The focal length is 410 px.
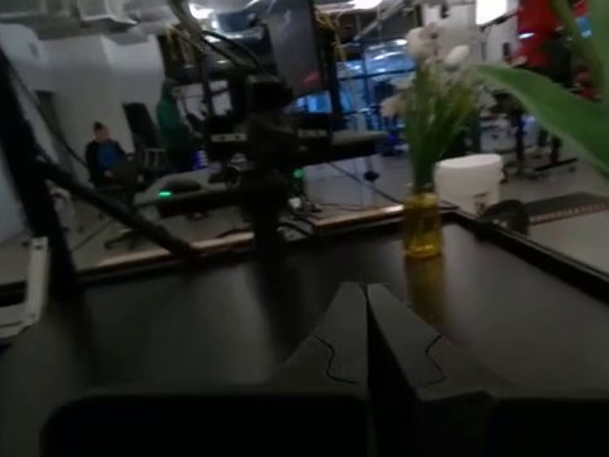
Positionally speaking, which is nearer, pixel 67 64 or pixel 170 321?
pixel 170 321

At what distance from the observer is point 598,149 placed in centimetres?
13.3

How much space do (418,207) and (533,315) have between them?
24.3 cm

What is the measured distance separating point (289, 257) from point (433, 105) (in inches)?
13.52

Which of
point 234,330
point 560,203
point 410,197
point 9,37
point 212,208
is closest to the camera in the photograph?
point 234,330

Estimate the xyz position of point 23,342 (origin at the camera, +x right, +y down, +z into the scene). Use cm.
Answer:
(-37.7, 15.3, 56.8)

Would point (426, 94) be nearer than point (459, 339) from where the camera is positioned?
No

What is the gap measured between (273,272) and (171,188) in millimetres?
685

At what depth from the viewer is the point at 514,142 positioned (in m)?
5.256

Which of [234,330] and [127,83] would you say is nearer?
[234,330]

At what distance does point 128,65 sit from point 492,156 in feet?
14.818

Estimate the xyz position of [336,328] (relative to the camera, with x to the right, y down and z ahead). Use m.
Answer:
(0.006, 0.019, 0.078)

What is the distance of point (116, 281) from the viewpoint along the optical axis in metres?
0.743

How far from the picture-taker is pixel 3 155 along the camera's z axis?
670 millimetres

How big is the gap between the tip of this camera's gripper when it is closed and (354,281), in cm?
49.6

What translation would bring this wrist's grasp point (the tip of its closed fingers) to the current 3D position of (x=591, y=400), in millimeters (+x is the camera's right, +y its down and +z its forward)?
(8, -5, -75)

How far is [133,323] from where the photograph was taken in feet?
1.885

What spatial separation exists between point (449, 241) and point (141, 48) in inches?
216.84

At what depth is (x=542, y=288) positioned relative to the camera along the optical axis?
49.1 centimetres

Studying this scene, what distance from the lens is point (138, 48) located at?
5.183 metres

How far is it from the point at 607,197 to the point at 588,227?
0.922 meters

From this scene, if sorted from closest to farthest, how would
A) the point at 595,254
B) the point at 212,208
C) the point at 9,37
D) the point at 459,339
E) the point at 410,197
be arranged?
the point at 459,339 → the point at 410,197 → the point at 212,208 → the point at 595,254 → the point at 9,37

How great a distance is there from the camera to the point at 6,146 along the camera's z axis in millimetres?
667

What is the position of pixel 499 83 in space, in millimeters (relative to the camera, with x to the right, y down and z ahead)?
(79, -59, 162)

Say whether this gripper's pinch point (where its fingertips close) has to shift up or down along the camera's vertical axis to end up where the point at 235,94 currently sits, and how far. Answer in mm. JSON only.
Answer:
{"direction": "up", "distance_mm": 223}

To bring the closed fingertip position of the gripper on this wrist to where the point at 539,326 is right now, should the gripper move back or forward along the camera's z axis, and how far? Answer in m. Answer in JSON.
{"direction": "forward", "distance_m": 0.309}

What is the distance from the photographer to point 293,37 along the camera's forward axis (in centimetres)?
137.2
